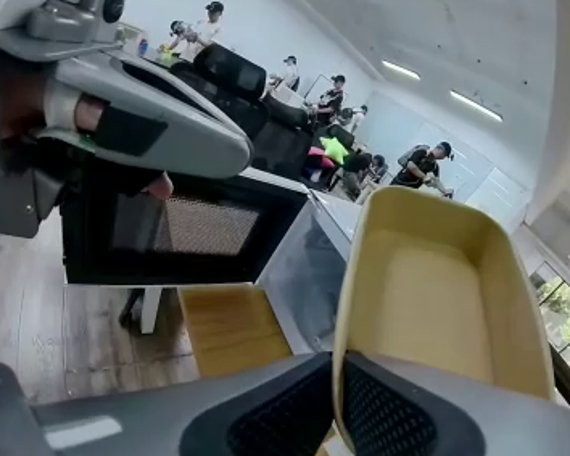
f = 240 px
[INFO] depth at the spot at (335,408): 9 cm
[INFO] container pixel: (435,295)
